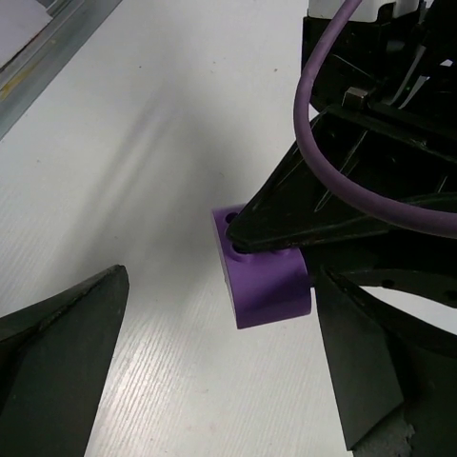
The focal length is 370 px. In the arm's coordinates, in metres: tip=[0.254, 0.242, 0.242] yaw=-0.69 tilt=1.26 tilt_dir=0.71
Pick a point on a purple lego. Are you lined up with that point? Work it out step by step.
Purple lego: pixel (268, 283)
Where the gripper would land if lowered vertically: (113, 322)
Gap right in the picture ≈ 0.020 m
Gap up in the picture ≈ -0.002 m
Picture right, in the arm's axes = (cos(yaw), sin(yaw)) = (cos(-0.69), sin(-0.69)) = (0.771, -0.637)
Picture up, in the arm's axes = (-sin(yaw), cos(yaw)) = (0.637, 0.771)
Move = gap right × picture right + gap up × picture up = 0.020 × (0.771, -0.637) + (-0.002) × (0.637, 0.771) = (0.014, -0.014) m
Target = tip + move = (0.254, 0.242) + (0.014, -0.014) = (0.268, 0.228) m
Length of the move = √(0.014² + (-0.014)²) = 0.01980 m
Lined up (within 0.02 m)? 0.01980 < 0.02, so yes
